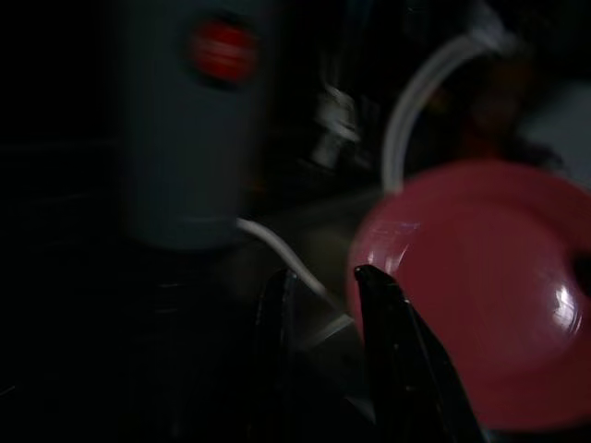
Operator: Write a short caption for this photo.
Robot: A robot gripper beside a round pinkish-red dish in a dimly lit scene.
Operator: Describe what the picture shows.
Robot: In a dark, blurry view, two dark gripper fingers point up from the bottom edge next to a shiny pinkish-red round dish on the right, with a grey cylindrical object bearing a red spot at the upper left and a pale curved tube-like object at the upper right.
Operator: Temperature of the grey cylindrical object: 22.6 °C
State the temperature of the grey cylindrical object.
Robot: The grey cylindrical object's temperature is 22.6 °C.
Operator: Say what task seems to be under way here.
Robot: The gripper seems to be reaching for or handling the pinkish-red dish, though the exact task isn't clear.
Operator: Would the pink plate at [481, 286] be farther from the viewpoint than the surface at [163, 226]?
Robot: No.
